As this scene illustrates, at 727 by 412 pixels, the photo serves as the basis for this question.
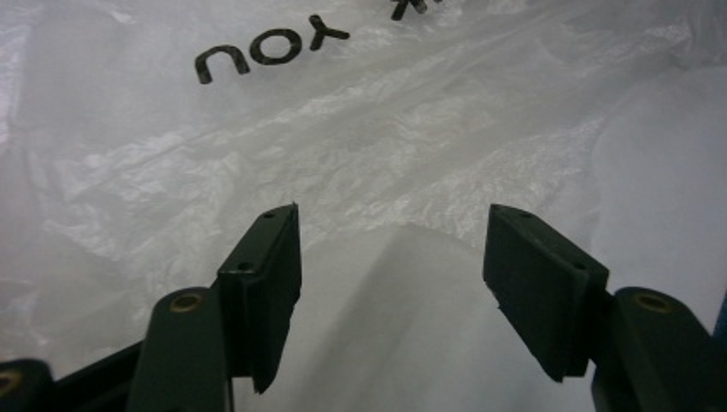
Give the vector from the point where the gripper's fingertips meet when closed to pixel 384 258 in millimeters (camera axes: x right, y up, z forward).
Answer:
(-1, -14, 39)

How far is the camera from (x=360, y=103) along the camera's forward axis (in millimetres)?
184

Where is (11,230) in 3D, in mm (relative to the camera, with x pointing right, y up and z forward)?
(-165, -11, 173)

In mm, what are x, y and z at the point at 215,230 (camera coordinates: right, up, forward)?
(-65, -11, 164)

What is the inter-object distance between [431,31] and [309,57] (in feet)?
0.22

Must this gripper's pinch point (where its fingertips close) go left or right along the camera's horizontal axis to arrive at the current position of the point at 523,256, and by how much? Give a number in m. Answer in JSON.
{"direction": "right", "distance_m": 0.027}

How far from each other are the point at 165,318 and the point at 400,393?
0.10 meters

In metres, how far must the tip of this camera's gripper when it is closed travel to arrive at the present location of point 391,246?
0.04

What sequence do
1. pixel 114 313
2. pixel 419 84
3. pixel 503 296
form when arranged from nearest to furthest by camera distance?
pixel 503 296 → pixel 114 313 → pixel 419 84

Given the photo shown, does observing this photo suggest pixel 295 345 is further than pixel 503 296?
Yes

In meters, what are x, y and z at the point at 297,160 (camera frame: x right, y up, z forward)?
(-0.031, 0.021, 0.174)

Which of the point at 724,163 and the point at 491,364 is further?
the point at 724,163

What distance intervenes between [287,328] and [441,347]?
0.07m

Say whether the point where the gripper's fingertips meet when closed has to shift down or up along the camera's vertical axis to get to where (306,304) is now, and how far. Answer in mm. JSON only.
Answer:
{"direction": "down", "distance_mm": 32}

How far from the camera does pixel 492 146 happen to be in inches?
6.63

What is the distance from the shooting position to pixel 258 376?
0.241ft

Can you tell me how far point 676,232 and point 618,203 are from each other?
2.3 cm

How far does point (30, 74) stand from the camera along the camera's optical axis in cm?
21.3

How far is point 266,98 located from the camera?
0.19 metres

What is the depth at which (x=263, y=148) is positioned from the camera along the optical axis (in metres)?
0.18

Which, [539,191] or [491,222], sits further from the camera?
[539,191]

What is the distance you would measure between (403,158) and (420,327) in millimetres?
73

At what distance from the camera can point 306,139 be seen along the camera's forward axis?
7.02 inches

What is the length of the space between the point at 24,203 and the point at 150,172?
6.2cm

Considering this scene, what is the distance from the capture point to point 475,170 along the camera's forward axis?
0.16m

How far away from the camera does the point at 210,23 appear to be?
217mm

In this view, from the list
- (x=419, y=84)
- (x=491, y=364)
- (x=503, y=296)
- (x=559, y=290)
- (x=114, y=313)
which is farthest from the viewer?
(x=419, y=84)
